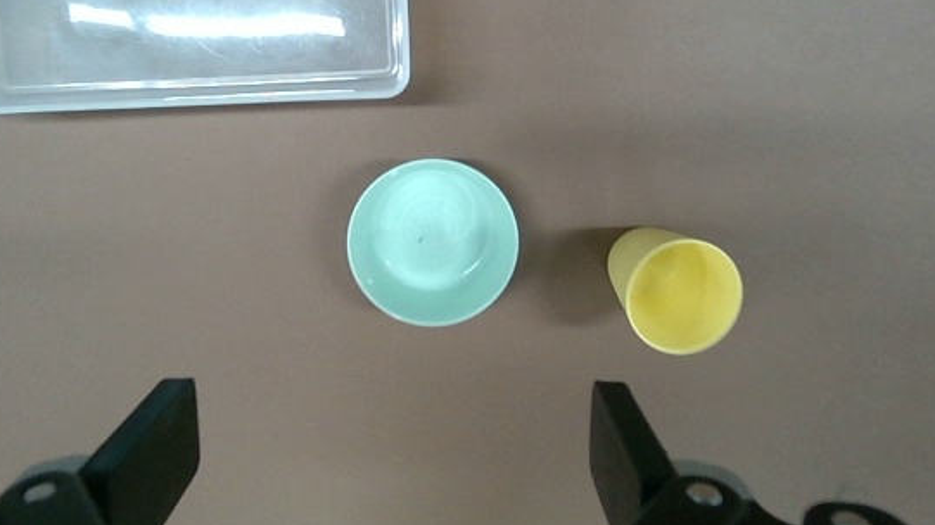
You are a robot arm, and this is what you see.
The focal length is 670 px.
the depth at the bowl seen at (432, 242)?
Answer:
51.2 centimetres
How far should the hand move laterally to line up with the bowl seen at (432, 242)?
Answer:
Right 0.7 centimetres
